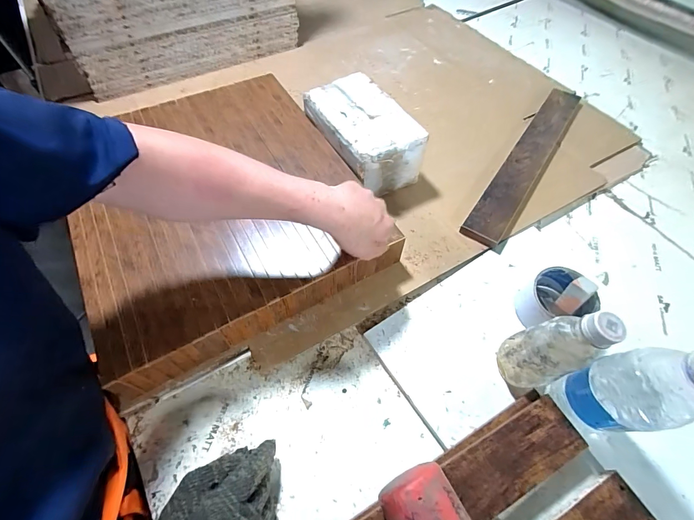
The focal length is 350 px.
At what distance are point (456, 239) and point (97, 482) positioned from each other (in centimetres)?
51.2

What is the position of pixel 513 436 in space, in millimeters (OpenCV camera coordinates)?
(178, 189, 370)

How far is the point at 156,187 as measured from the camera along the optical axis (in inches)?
12.23

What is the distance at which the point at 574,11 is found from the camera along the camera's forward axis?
943 mm

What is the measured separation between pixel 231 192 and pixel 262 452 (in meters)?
0.263

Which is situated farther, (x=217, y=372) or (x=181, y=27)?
(x=181, y=27)

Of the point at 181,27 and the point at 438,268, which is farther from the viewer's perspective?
the point at 181,27

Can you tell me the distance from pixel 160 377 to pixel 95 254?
18.2 centimetres

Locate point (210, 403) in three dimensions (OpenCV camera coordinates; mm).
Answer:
(-166, 174, 420)

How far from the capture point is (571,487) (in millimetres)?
371

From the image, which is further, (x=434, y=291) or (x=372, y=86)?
(x=372, y=86)

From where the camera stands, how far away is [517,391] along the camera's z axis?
42.3cm

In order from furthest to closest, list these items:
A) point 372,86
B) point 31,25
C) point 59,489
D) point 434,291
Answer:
1. point 31,25
2. point 372,86
3. point 434,291
4. point 59,489

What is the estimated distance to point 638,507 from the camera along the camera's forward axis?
0.350 meters

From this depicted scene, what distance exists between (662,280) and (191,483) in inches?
26.77

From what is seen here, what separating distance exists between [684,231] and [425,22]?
29.69 inches

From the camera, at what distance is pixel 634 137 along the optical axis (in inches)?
26.70

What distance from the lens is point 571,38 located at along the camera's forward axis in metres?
0.873

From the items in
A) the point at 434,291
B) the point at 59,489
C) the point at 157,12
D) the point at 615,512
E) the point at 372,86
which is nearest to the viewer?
the point at 59,489

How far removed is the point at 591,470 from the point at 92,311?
0.588 m

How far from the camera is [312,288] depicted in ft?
1.446

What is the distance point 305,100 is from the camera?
1.923ft

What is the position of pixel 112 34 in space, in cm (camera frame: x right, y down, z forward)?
(-43.3, -41.8, 64.1)
